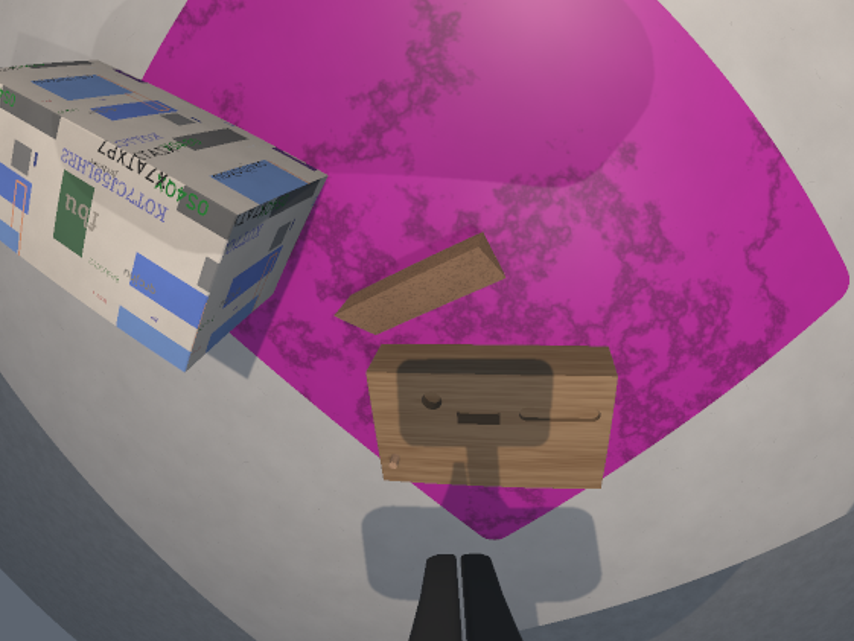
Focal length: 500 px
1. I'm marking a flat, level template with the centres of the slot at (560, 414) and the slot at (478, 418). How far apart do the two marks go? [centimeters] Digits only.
6
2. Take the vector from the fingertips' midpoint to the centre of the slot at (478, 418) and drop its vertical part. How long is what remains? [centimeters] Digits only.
12
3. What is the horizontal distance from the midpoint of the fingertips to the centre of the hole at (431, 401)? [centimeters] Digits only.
12
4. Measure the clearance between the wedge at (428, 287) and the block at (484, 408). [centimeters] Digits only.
1
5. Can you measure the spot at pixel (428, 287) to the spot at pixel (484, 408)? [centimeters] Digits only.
10
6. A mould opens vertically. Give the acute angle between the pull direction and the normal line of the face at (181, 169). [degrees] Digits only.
90
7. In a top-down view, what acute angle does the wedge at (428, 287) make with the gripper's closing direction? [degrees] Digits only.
29
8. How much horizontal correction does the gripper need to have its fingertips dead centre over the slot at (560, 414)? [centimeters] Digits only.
12
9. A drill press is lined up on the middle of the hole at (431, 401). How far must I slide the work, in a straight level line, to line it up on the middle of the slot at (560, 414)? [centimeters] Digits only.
9
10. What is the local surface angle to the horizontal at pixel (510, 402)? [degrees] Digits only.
1
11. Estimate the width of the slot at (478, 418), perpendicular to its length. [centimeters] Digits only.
1
